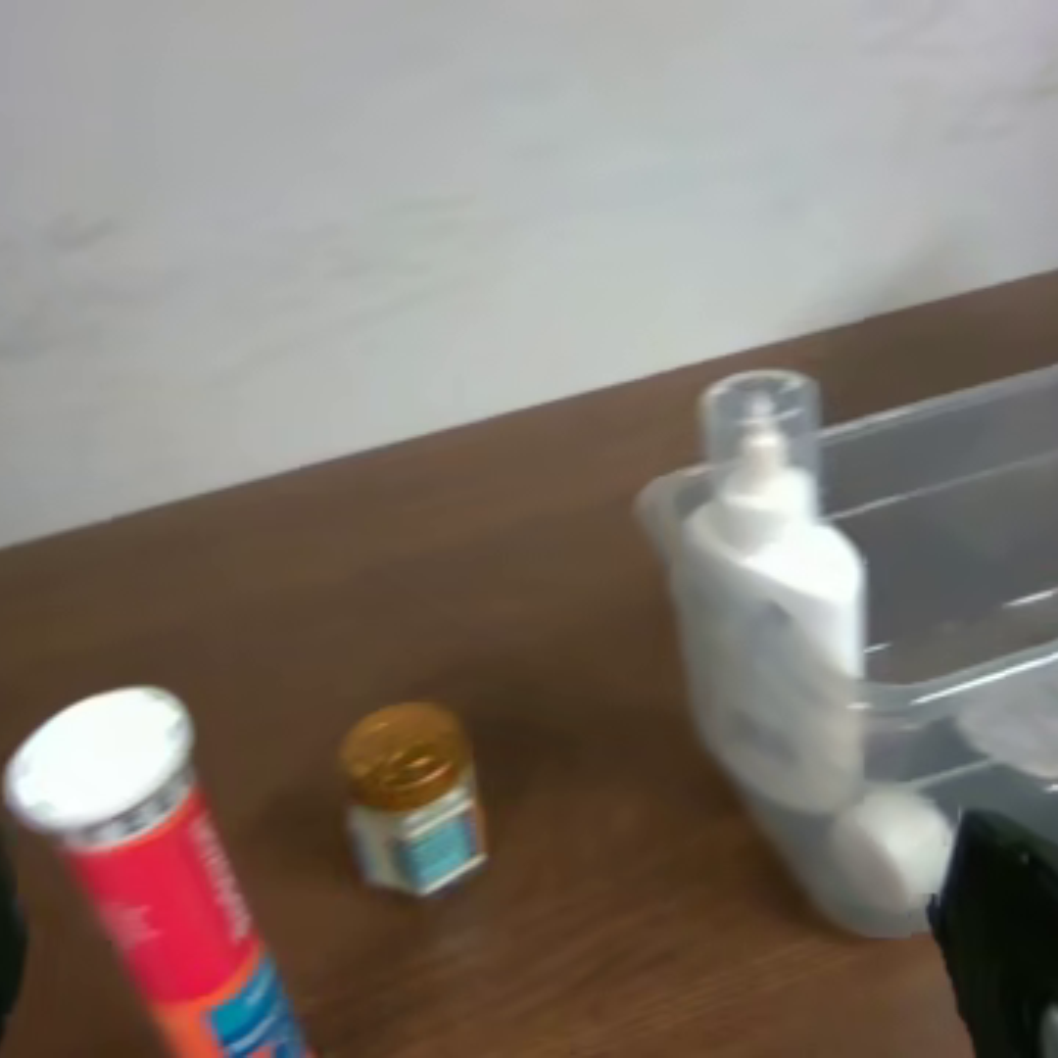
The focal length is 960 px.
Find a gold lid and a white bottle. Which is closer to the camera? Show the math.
Gold lid: at (407, 745), depth ~ 29.8 cm
White bottle: at (771, 574), depth ~ 26.8 cm
Comparison: 26.8 < 29.8
Closer: white bottle
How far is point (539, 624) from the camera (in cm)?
43.1
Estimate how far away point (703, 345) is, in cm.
67.5
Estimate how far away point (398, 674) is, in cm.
41.5
